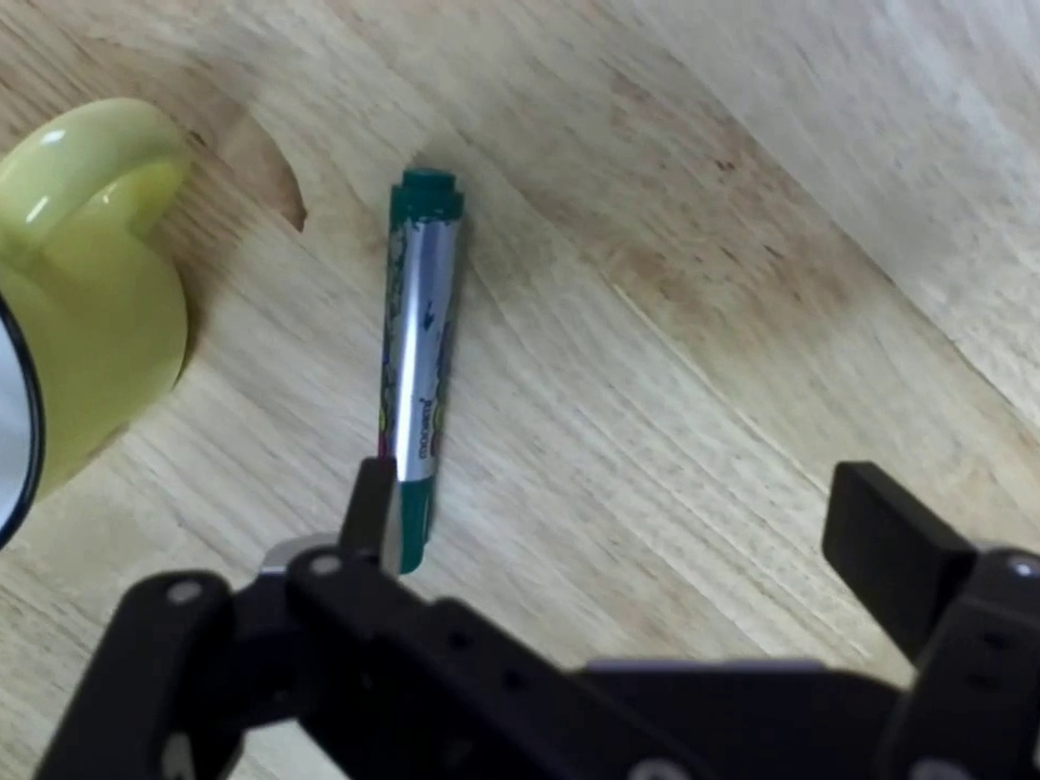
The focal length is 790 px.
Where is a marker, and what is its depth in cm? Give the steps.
Pixel: (420, 347)
Edges: (382, 369), (449, 373)
Apparent span = √((449 - 382)² + (373 - 369)²) = 67 px
Real span ≈ 1.9 cm
Distance = focal length · real span / apparent span = 790 · 1.9 / 67 = 22.4 cm
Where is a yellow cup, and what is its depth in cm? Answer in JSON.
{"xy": [106, 315], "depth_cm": 18.8}
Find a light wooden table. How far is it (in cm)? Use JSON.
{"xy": [693, 413], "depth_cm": 23.3}
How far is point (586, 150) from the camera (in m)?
0.21
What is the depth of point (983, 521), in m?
0.23
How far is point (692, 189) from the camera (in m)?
0.21
